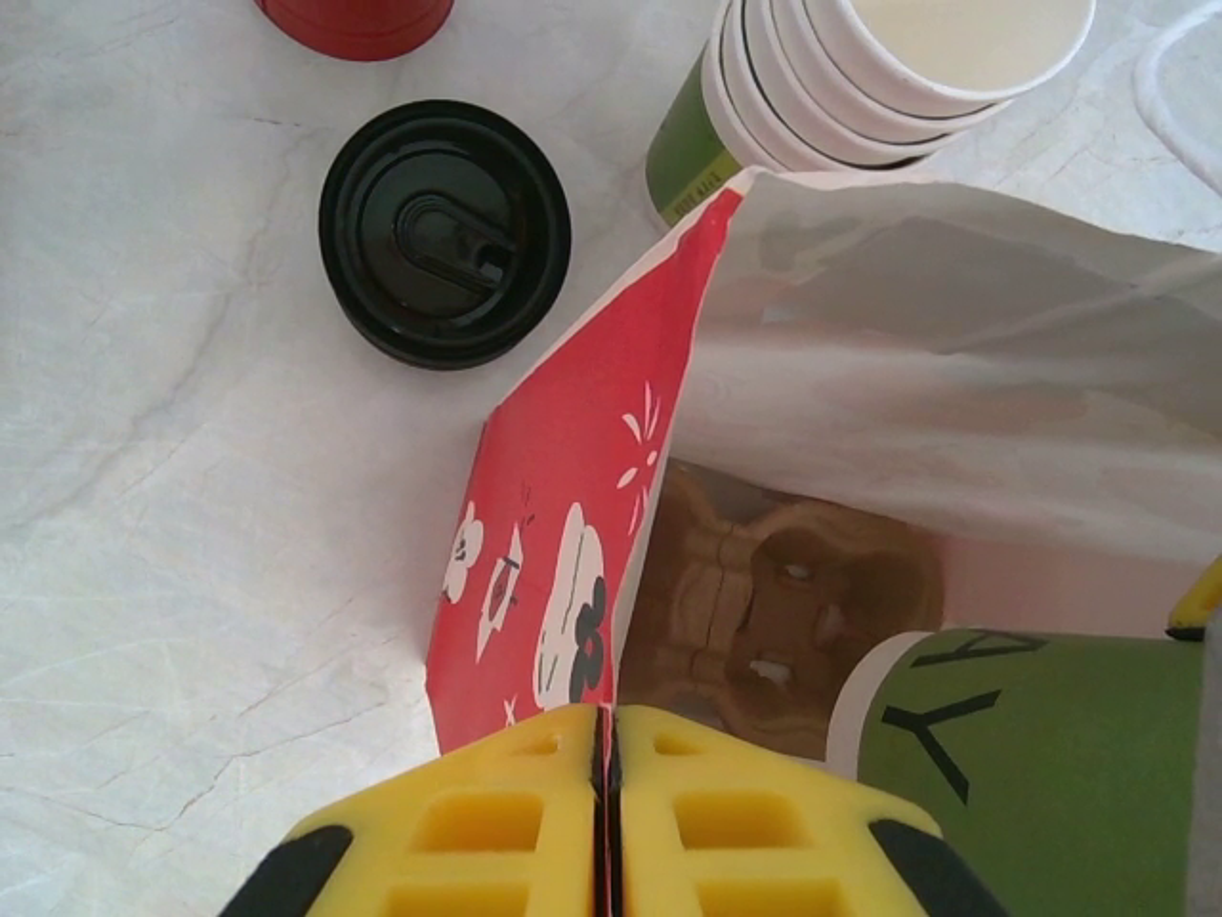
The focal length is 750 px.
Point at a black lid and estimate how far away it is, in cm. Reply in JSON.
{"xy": [443, 214], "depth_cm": 27.9}
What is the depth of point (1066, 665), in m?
0.142
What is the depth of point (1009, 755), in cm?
13.9
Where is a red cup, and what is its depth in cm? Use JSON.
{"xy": [354, 29], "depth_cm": 29.9}
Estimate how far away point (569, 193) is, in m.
0.343
